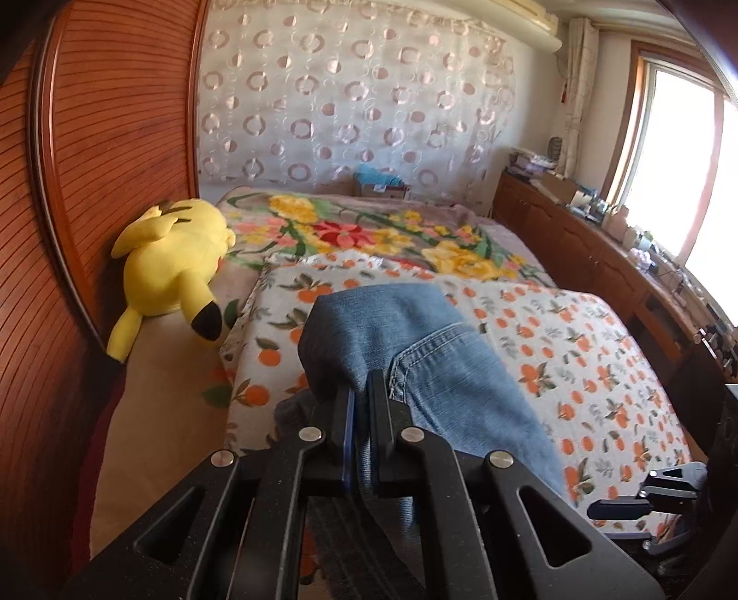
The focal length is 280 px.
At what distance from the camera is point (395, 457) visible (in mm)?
72

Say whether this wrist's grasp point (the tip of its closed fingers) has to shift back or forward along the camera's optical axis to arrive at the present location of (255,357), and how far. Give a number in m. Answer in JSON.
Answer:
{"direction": "forward", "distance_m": 0.108}

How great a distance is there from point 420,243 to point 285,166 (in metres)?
1.19

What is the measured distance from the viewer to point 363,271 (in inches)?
14.25

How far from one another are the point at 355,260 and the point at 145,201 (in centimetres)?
60.4

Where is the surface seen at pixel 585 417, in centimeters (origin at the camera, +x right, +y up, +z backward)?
(25.4, -12.4, -23.2)

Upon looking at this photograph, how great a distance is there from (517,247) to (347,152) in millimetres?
1205

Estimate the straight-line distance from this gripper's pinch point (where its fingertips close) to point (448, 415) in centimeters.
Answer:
5.2

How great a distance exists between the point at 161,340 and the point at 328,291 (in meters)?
0.37

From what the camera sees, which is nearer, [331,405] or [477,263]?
[331,405]

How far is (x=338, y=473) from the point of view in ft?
0.22

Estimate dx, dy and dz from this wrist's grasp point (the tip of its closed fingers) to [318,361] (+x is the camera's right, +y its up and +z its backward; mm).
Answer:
(-21, 9, -9)

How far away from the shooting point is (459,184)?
1863 millimetres

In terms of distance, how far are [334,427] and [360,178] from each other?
187.4 cm

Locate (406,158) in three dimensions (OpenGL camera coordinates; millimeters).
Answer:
(301, 1035, -1733)

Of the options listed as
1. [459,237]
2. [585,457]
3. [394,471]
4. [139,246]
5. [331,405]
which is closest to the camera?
[394,471]

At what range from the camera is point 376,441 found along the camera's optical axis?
77 mm

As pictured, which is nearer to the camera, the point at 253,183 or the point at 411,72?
the point at 411,72

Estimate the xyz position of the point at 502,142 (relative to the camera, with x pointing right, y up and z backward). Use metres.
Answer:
(1.038, 1.235, -1.655)

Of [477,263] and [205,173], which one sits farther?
[205,173]

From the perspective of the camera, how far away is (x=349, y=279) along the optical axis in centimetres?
34.7

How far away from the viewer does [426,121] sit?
1557 millimetres

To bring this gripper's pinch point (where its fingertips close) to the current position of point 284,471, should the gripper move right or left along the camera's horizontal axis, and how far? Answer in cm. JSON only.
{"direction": "left", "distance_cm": 1.9}

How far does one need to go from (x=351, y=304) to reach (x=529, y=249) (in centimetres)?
192.7

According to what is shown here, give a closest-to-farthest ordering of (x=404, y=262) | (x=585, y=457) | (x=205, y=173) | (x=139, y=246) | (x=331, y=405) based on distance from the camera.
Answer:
1. (x=331, y=405)
2. (x=585, y=457)
3. (x=139, y=246)
4. (x=404, y=262)
5. (x=205, y=173)

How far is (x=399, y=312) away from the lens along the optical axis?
0.17 meters

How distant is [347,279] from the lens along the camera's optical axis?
13.63 inches
